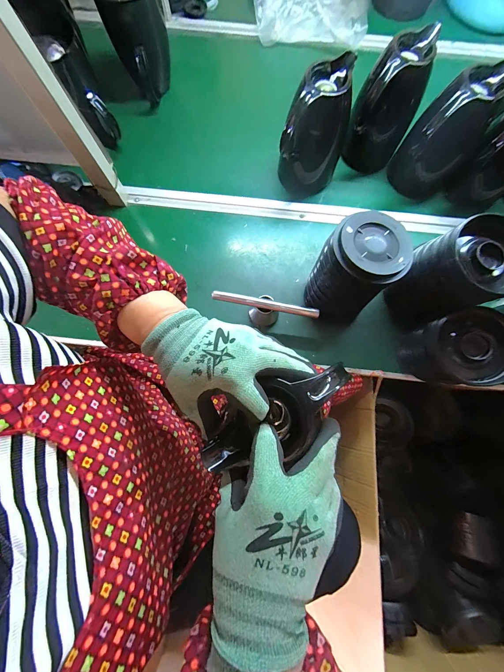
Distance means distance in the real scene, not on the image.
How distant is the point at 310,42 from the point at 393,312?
0.778 meters

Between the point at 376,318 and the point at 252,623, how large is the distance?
20.19 inches

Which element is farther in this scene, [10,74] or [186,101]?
[186,101]

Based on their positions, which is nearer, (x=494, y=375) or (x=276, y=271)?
(x=494, y=375)

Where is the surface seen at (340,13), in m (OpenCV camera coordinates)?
(0.229, -0.840, 0.688)

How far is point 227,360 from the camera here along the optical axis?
0.719 feet

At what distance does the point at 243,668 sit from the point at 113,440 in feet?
0.584

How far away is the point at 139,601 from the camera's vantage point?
0.211 m

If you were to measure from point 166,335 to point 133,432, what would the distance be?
0.108 m

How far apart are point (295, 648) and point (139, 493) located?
0.161m

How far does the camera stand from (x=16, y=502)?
0.172 metres

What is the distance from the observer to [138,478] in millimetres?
249

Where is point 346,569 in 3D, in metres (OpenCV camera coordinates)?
(0.145, 0.358, 0.405)

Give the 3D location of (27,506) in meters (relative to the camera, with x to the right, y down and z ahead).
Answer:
(-0.151, 0.115, 0.178)

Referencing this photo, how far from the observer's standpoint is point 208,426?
24.1cm

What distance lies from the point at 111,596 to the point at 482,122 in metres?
0.855

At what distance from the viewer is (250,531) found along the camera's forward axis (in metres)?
0.179

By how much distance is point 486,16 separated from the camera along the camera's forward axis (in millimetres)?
735

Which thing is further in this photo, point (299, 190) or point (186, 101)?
point (186, 101)

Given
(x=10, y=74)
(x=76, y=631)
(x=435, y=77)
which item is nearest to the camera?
(x=76, y=631)

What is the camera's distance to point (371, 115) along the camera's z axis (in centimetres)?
56.1

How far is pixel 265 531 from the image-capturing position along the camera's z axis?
17.7 centimetres

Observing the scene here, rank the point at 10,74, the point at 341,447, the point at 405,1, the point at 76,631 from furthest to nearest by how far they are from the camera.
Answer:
the point at 405,1 > the point at 341,447 > the point at 10,74 > the point at 76,631
